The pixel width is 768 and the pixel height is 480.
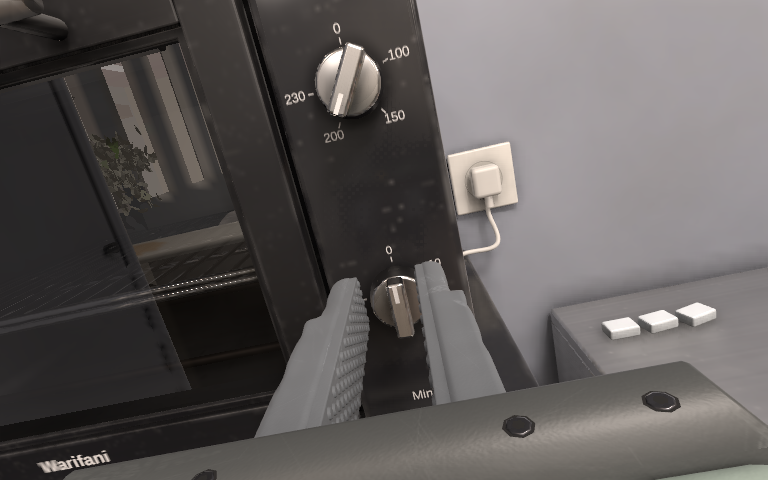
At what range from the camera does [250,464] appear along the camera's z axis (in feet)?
0.223

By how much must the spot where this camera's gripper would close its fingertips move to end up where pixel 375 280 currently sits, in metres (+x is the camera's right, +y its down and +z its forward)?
(-0.008, -0.003, 0.039)

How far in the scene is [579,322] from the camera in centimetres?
56.8

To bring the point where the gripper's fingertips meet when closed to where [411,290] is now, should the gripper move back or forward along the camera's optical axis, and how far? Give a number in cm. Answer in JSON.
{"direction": "forward", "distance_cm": 3.2}

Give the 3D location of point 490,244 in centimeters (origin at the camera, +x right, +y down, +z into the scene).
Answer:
(15.2, 0.6, 59.9)

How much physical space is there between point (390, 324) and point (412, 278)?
0.028m

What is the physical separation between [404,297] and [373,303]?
0.068 feet

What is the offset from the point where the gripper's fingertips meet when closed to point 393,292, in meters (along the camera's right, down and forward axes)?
(0.001, 0.001, 0.019)

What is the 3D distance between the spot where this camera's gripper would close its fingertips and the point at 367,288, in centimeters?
4.9

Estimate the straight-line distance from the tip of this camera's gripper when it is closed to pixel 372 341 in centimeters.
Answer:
6.6

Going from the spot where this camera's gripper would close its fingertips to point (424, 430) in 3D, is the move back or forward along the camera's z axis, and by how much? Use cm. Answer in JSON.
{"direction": "back", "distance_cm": 11.8}

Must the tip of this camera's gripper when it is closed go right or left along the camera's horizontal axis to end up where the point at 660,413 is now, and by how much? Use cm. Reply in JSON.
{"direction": "right", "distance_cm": 3.6}

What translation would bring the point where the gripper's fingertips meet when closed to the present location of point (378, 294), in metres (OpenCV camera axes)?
(-0.006, 0.004, 0.033)

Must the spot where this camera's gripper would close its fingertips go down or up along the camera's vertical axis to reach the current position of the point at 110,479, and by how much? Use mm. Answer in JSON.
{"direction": "down", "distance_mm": 17}

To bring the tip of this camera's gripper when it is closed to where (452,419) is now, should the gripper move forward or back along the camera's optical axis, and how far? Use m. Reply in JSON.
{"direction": "back", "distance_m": 0.117}

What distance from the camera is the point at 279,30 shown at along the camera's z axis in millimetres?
195

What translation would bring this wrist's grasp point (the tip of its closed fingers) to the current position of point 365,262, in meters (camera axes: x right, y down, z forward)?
(-0.013, -0.012, 0.043)

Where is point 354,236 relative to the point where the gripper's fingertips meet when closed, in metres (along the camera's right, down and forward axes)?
(-0.019, -0.026, 0.039)

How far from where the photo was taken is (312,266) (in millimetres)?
227

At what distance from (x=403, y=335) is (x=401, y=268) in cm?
3.5
